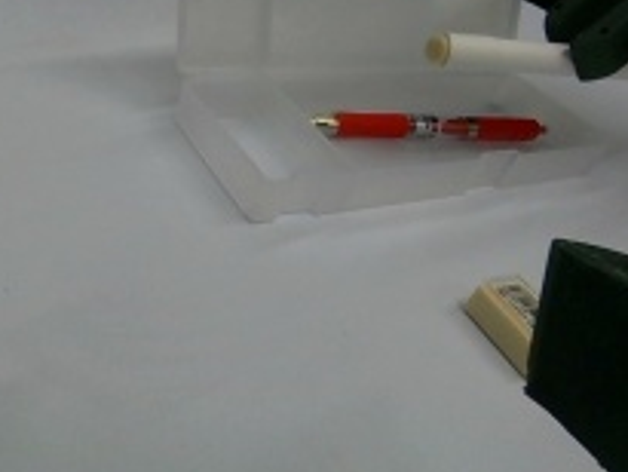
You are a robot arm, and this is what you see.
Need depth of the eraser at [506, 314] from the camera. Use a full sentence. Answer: The eraser at [506, 314] appears at a camera distance of 23.4 cm.
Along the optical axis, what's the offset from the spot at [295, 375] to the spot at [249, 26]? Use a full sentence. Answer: Along the viewing axis, the spot at [249, 26] lies beyond the spot at [295, 375] by 8.6 cm.
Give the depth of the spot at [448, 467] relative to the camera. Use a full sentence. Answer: Measured from the camera, the spot at [448, 467] is 19.3 cm away.
